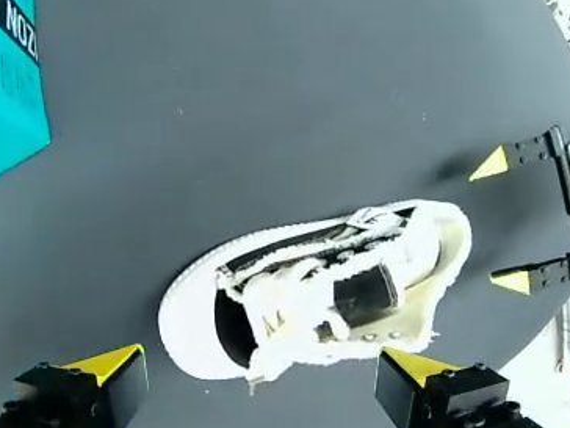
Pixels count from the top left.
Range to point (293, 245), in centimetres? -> 23.0 cm
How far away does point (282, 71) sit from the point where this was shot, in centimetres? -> 28.3 cm
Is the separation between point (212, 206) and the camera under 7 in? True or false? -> false
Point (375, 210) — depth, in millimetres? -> 250 mm
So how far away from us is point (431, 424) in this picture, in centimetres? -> 6.6 cm
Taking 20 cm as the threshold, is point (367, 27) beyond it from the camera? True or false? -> true
